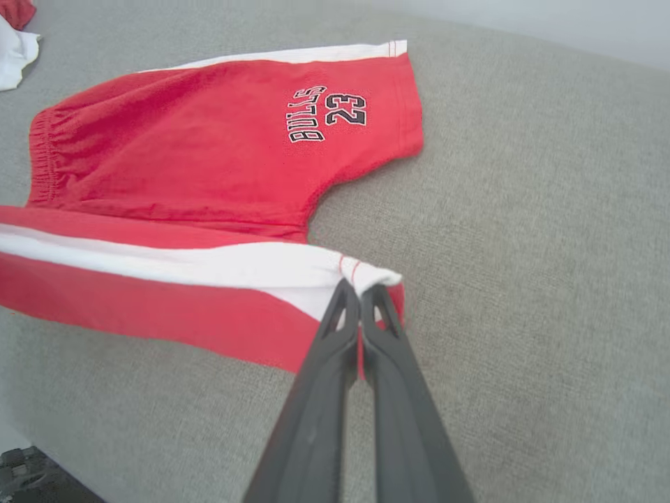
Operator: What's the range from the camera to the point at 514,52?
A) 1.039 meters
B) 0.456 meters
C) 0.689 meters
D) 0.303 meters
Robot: D)
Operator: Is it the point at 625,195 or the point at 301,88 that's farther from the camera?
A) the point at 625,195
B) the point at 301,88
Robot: B)
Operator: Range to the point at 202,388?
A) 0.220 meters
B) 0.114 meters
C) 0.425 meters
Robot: A)
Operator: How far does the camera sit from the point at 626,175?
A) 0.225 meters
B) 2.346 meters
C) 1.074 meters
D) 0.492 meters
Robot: A)
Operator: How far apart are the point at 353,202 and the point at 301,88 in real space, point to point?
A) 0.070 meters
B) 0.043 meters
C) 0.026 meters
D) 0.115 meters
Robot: D)
